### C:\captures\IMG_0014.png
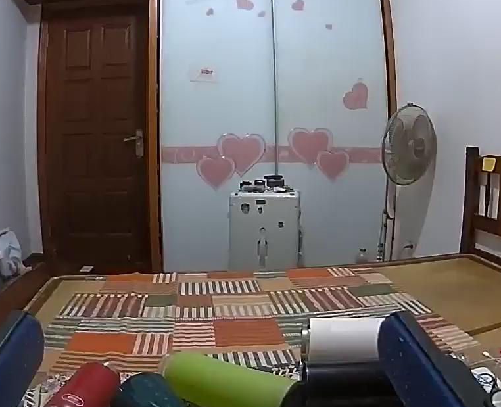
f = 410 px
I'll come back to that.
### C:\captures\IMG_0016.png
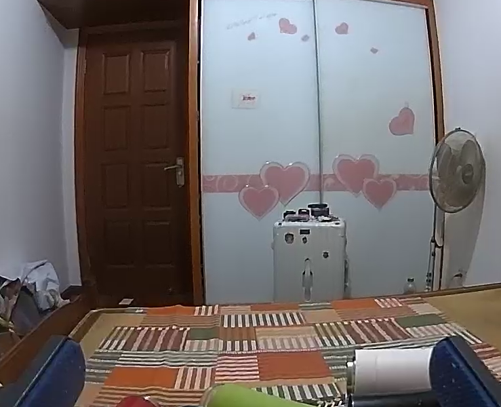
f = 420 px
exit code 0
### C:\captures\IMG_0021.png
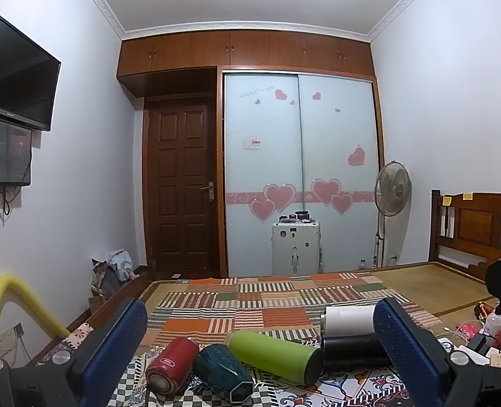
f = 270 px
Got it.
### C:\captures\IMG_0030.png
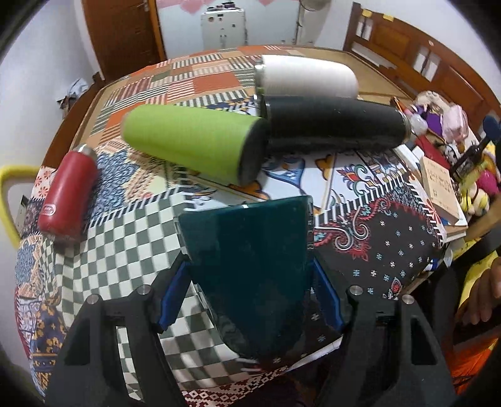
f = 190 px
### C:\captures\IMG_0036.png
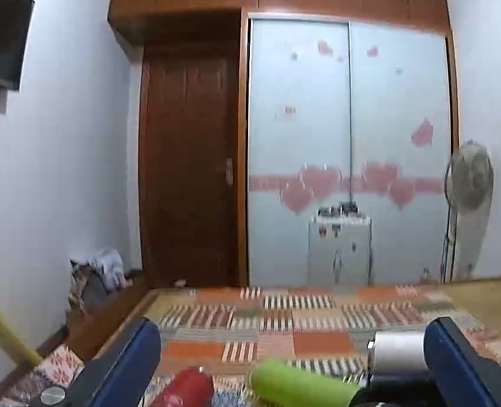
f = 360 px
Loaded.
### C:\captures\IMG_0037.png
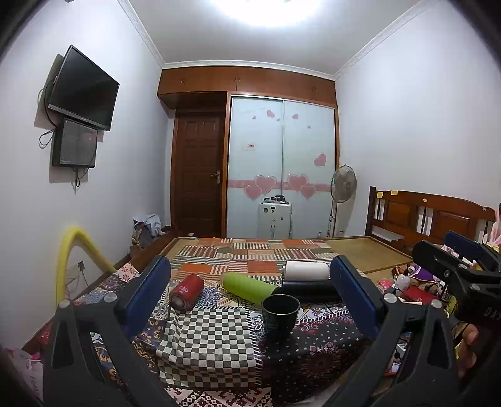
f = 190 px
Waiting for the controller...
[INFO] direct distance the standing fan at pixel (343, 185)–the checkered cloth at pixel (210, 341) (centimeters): 201
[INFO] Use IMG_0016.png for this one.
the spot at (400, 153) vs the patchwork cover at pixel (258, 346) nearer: patchwork cover at pixel (258, 346)
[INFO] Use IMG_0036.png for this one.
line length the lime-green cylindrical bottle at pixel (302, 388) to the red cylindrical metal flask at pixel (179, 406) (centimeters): 16
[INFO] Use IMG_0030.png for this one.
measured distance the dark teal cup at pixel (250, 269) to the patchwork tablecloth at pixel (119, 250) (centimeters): 15
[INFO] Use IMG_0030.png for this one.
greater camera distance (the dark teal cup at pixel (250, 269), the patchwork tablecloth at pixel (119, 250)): patchwork tablecloth
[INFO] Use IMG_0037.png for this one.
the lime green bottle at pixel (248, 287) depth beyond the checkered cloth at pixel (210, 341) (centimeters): 15
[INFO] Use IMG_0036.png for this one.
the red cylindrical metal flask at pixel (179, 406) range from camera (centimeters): 38
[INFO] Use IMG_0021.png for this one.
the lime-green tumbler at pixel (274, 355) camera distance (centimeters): 38
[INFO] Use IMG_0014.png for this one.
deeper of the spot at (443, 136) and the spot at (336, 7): spot at (336, 7)
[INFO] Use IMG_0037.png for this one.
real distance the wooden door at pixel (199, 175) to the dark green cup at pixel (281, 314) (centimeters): 281
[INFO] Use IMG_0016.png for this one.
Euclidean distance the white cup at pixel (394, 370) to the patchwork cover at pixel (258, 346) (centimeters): 76
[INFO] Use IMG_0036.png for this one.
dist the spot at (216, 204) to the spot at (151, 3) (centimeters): 167
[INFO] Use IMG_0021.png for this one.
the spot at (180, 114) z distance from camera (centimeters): 287
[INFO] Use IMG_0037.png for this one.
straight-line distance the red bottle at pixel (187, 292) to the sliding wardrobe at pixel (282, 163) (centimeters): 217
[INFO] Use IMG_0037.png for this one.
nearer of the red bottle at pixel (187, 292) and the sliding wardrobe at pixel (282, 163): red bottle
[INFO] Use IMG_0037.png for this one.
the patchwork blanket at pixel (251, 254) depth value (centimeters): 129
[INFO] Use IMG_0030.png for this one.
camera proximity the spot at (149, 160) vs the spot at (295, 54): spot at (149, 160)
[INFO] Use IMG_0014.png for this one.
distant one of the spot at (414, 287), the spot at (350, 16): spot at (350, 16)
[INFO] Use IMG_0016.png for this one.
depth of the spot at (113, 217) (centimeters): 287
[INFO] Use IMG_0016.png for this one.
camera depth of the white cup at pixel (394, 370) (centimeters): 45
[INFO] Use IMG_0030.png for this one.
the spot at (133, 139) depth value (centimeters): 18
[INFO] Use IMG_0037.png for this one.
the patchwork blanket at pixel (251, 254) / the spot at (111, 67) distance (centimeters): 193
